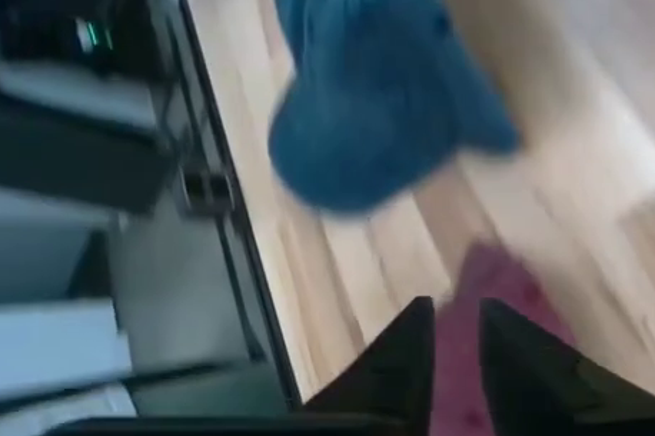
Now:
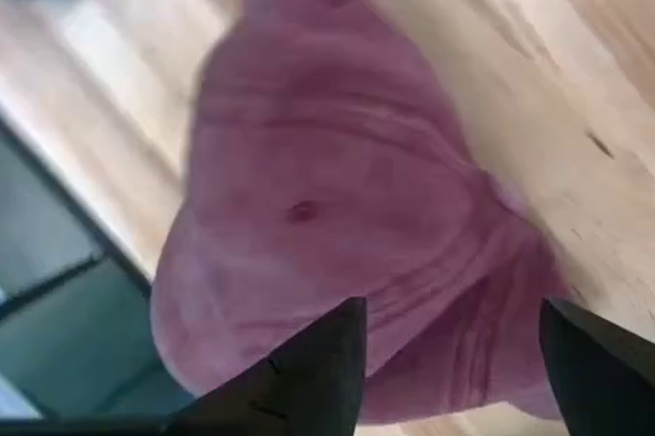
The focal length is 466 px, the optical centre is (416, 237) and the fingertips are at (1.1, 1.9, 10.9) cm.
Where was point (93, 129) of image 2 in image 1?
[318, 294]
